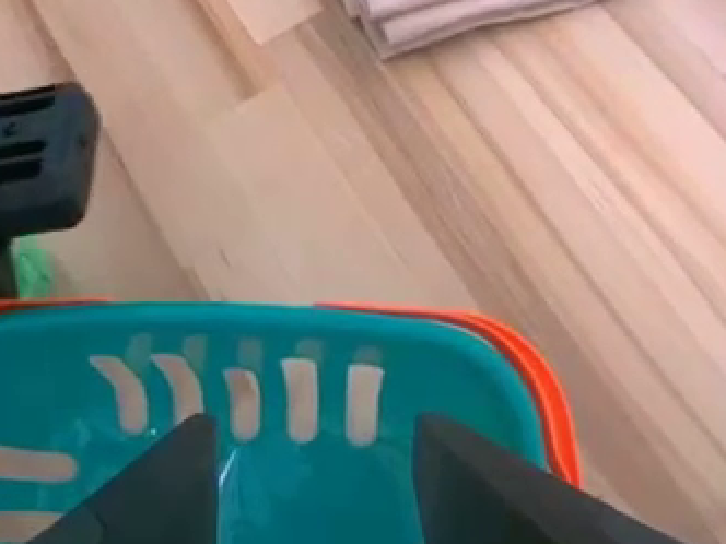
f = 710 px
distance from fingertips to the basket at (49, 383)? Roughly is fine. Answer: About 8 in
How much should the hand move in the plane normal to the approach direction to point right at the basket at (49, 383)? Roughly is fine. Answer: 4 in left, then 3 in down
